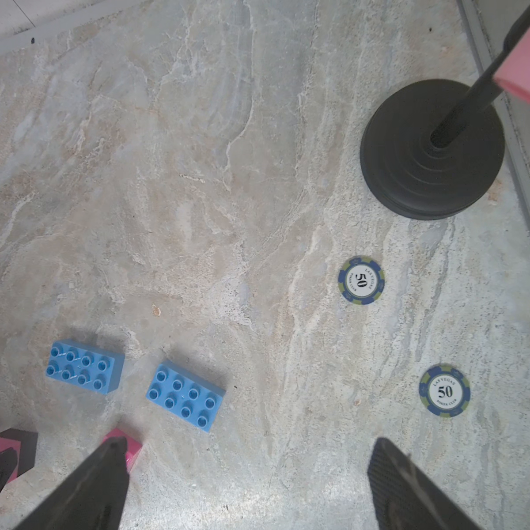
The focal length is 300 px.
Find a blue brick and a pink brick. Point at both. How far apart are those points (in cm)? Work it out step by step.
Blue brick: pixel (179, 391), depth ≈ 26.3 cm
Pink brick: pixel (135, 446), depth ≈ 28.0 cm
Difference in the image plane ≈ 7.1 cm
Depth difference = 28.0 - 26.3 = 1.7 cm
Total distance = √(difference in the image plane² + depth difference²) = √(7.1² + 1.7²) = 7.3 cm
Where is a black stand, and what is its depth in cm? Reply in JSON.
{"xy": [430, 157], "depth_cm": 25.1}
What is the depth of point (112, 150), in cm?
30.9
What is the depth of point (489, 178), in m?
0.250
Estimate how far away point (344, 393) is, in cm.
26.6
